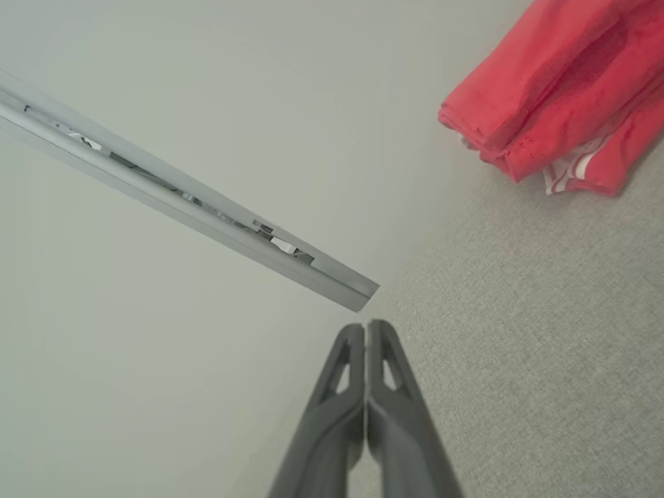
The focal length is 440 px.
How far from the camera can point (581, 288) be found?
0.688 ft

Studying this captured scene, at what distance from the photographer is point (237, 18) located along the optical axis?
0.495 meters

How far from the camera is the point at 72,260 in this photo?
625mm

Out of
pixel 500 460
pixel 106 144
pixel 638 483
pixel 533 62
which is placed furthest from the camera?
pixel 106 144

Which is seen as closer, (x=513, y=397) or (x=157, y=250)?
(x=513, y=397)

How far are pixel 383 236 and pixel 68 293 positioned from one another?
1.513ft

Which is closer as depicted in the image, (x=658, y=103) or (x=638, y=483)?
(x=638, y=483)

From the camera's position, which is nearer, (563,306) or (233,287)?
(563,306)

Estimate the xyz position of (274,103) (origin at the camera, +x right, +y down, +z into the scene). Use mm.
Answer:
(-68, -174, 535)

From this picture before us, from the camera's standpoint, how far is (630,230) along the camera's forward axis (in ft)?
0.657

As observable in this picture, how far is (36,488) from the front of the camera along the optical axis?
0.874 meters

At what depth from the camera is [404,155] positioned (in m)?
0.572

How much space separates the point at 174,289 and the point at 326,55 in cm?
38.9

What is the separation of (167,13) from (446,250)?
1.324ft

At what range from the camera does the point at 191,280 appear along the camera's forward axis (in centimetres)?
65.3

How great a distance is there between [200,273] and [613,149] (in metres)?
0.552

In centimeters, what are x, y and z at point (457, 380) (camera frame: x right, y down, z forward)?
(7.5, 7.9, 25.8)

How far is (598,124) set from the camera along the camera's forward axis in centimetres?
22.4

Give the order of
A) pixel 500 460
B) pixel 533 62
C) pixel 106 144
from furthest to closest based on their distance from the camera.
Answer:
pixel 106 144, pixel 533 62, pixel 500 460

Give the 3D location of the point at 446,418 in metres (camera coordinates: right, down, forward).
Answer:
(0.066, 0.098, 0.249)

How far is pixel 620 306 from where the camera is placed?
7.28 inches

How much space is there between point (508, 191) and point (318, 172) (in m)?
0.297

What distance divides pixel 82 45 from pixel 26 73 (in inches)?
2.97
